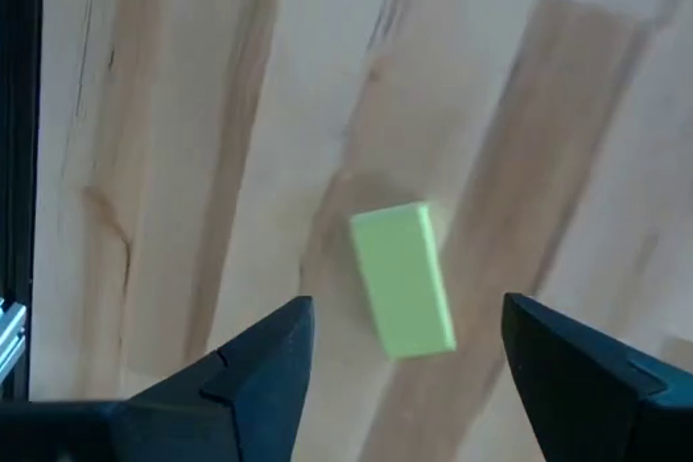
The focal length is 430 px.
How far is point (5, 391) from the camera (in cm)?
22.8
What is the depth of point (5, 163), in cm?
19.1
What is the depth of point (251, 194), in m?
0.180
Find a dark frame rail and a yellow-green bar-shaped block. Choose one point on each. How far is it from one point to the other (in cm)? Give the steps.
Dark frame rail: pixel (13, 198), depth ≈ 19.6 cm
Yellow-green bar-shaped block: pixel (401, 279), depth ≈ 18.1 cm
Gap across the image ≈ 18.1 cm
Depth gap = 19.6 - 18.1 = 1.5 cm
Total distance = √(gap across the image² + depth gap²) = √(18.1² + 1.5²) = 18.2 cm
